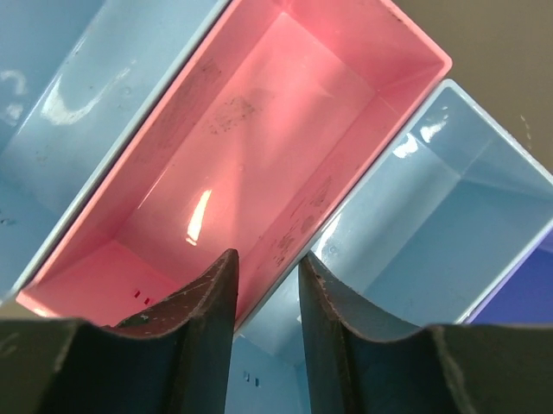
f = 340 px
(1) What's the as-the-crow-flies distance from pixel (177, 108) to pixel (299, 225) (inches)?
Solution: 2.8 in
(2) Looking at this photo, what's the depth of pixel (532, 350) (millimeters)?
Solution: 32 mm
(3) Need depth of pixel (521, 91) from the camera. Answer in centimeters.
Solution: 19.7 cm
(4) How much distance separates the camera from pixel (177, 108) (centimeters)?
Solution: 13.8 cm
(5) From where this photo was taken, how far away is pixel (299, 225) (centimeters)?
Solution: 14.9 cm
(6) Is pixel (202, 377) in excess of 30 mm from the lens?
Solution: Yes
